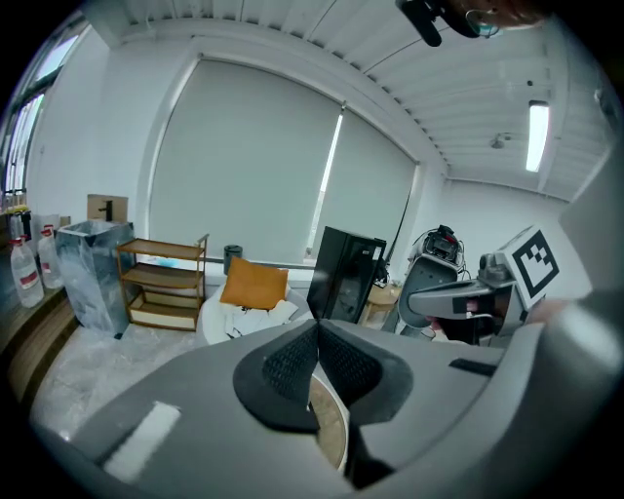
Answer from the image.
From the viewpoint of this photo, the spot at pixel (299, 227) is 1.7 meters away.
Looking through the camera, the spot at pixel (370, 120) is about 1.5 meters away.
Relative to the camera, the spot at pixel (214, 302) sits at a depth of 1.0 meters.
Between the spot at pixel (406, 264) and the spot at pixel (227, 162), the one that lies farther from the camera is the spot at pixel (406, 264).
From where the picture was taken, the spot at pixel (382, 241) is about 1.1 meters away.
